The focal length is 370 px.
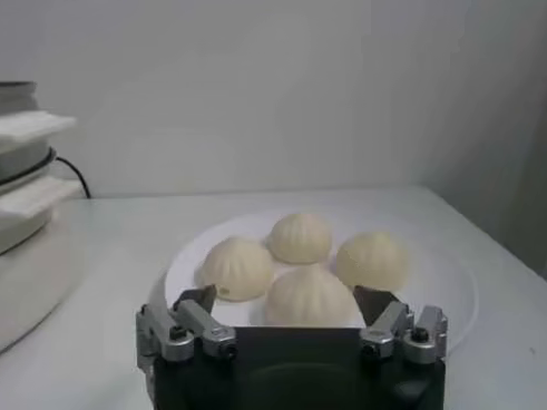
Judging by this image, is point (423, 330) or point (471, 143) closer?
point (423, 330)

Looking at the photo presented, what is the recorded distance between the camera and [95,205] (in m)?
0.640

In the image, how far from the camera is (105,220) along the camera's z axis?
59.0 centimetres

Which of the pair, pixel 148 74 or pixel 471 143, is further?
pixel 471 143

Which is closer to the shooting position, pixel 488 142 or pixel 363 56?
pixel 363 56

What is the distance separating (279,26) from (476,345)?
0.502 m

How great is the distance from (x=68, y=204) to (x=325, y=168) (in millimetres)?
467

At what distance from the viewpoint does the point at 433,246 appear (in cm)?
46.4

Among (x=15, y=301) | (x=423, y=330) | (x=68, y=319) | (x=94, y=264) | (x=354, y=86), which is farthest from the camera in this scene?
(x=354, y=86)

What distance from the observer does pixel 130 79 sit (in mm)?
592

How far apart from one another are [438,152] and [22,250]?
2.088 feet

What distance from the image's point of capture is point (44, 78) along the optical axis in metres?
0.593

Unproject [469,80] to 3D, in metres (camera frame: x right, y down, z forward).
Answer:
(0.327, -0.207, 0.611)

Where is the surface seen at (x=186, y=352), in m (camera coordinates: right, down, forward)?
(-0.034, 0.057, 0.140)

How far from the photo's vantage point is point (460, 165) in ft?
2.202

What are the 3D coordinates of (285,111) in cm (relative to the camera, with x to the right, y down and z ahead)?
(2.0, -15.8, 62.0)

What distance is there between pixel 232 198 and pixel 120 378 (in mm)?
400

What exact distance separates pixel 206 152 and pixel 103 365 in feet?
1.324

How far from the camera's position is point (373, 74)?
0.601 meters

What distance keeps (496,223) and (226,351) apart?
2.421ft

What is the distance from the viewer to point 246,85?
1.970 ft

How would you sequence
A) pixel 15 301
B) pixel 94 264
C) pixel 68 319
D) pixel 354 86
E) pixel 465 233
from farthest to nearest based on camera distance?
pixel 354 86, pixel 465 233, pixel 94 264, pixel 68 319, pixel 15 301

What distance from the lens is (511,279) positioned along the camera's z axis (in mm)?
439
